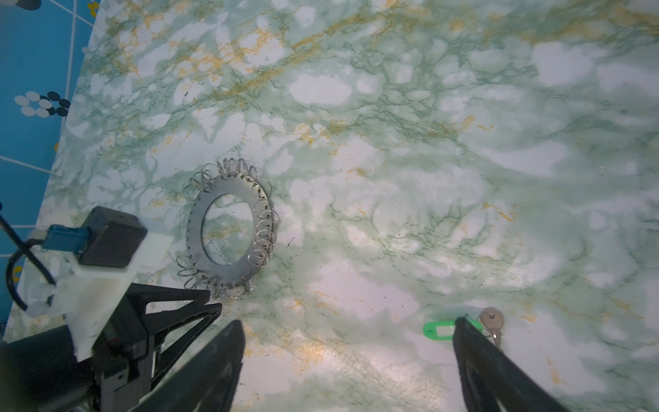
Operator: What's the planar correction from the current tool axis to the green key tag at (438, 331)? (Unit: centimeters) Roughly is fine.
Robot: right: 8 centimeters / down: 10 centimeters
